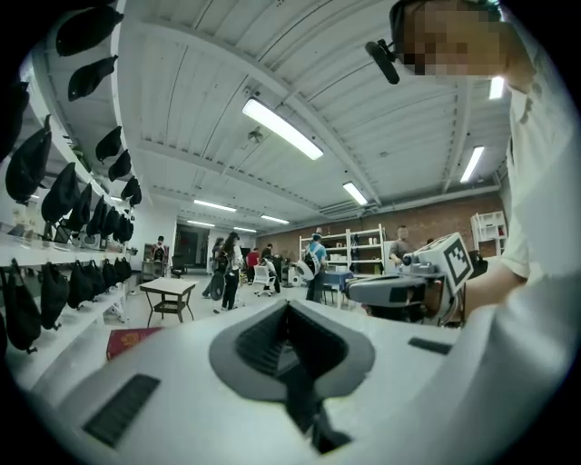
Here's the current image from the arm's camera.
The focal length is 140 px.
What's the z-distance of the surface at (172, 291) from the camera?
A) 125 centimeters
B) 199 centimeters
A) 125 centimeters
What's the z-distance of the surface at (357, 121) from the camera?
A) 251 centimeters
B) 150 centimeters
B) 150 centimeters
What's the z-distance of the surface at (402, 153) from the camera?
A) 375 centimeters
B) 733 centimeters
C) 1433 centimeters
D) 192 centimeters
D) 192 centimeters
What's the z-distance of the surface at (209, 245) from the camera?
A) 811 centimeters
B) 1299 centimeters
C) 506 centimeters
C) 506 centimeters
